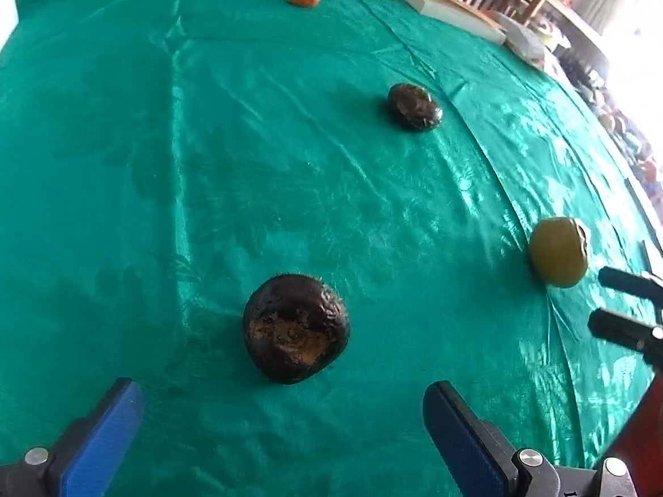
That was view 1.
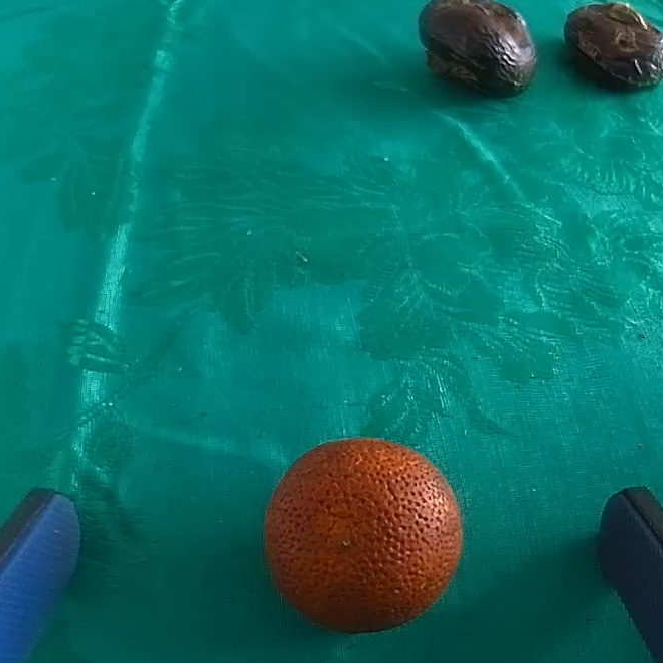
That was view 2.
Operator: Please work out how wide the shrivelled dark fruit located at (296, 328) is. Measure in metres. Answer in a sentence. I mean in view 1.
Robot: The breadth of the shrivelled dark fruit located at (296, 328) is about 0.040 metres.
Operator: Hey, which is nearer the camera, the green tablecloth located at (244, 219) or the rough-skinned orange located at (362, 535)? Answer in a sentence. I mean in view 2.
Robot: In the depth comparison of the green tablecloth located at (244, 219) and the rough-skinned orange located at (362, 535), the closer one is the rough-skinned orange.
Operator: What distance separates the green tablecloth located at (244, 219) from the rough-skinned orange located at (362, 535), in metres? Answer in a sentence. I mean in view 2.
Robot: The direct distance between the green tablecloth located at (244, 219) and the rough-skinned orange located at (362, 535) works out to 0.098 metres.
